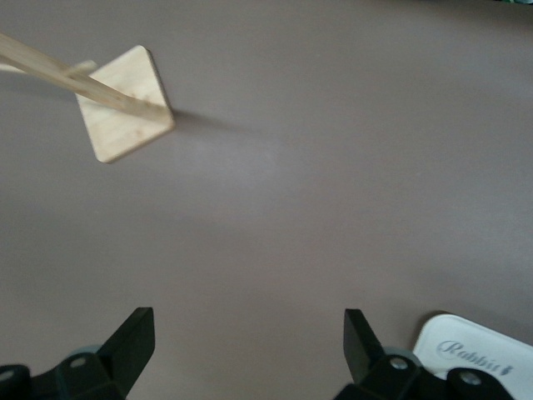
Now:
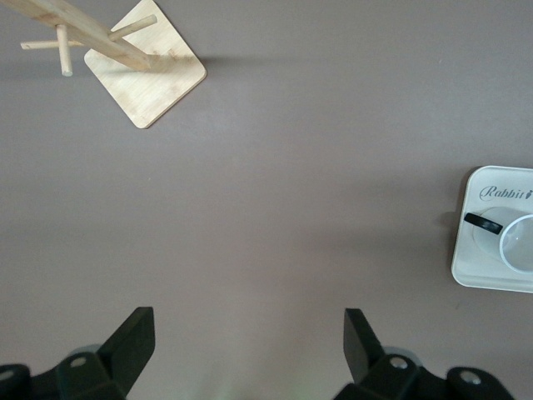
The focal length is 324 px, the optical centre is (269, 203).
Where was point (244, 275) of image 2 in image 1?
hidden
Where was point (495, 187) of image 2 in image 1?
[460, 345]
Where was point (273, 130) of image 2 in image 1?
[221, 199]
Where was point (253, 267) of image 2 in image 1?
[163, 338]
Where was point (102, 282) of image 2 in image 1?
[24, 299]
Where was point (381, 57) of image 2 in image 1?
[353, 153]
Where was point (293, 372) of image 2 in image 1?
out of view
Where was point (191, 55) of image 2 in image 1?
[162, 105]
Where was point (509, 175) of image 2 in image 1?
[482, 335]
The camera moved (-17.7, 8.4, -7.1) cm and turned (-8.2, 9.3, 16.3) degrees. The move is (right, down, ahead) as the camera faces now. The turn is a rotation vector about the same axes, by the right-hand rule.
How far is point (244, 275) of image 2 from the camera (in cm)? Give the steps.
Match in image 1: hidden, so can't triangulate
Depth ~ 62.2 cm
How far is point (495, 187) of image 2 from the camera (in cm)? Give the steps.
Match in image 1: (460, 345)
Lens distortion: small
With the camera's turn undone = (460, 345) rotated by (8.2, -9.3, -16.3) degrees = (411, 240)
Disparity in x = 411 - 495 = -84 px
Pixels from centre = 411 - 269 = 142 px
Depth = (focal length * move right - pixels from centre * move ahead) / disparity = (324 * (-17.7) - 142 * (-7.1)) / (-84) = (-5734.8 - (-1008.2)) / (-84) = -4726.6 / (-84) = 56.3 cm
